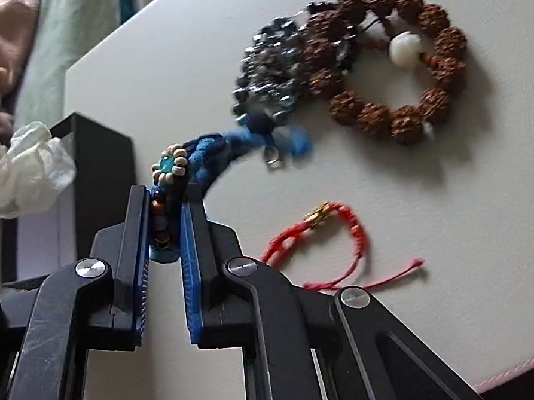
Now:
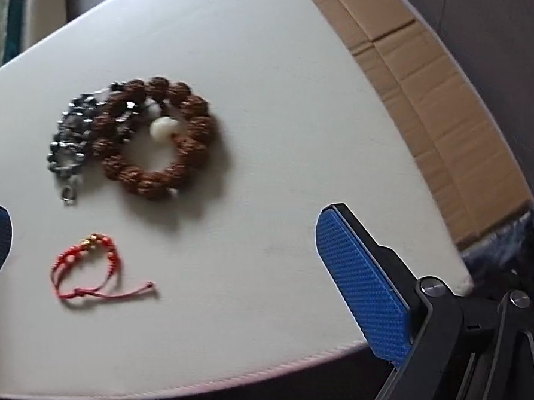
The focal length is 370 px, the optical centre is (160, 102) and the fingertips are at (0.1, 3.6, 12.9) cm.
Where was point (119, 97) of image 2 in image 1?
[334, 15]
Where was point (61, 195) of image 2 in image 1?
[262, 157]
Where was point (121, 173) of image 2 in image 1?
[360, 113]
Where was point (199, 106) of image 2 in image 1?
[440, 15]
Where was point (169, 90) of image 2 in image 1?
out of view
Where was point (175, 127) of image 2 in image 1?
[419, 44]
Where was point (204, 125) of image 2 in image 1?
[457, 36]
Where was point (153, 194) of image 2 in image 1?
[410, 136]
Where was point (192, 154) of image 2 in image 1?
[452, 75]
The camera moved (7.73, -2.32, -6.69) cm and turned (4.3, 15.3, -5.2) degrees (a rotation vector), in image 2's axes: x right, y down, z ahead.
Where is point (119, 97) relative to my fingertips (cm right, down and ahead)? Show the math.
In image 1: (334, 15)
Lens distortion: too large to triangulate
Depth ~ 27.2 cm
Right of the camera = (x - centre x) * depth / focal length = (119 - 160) * 27.2 / 370 = -3.0 cm
Down from the camera = (y - centre y) * depth / focal length = (97 - 102) * 27.2 / 370 = -0.4 cm
Offset = (right, down, depth) - fingertips = (-3.0, -0.4, 27.2) - (0.1, 3.6, 12.9) = (-3.1, -4.0, 14.3) cm
Would the fingertips close on that exact spot? no
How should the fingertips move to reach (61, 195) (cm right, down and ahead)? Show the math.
In image 1: (262, 157)
Lens distortion: too large to triangulate
Depth ~ 28.2 cm
Right of the camera ~ -7.9 cm
Down from the camera ~ 7.5 cm
Offset = (right, down, depth) - fingertips = (-7.9, 7.5, 28.2) - (0.1, 3.6, 12.9) = (-8.0, 3.9, 15.3) cm
Would the fingertips close on that exact spot? no
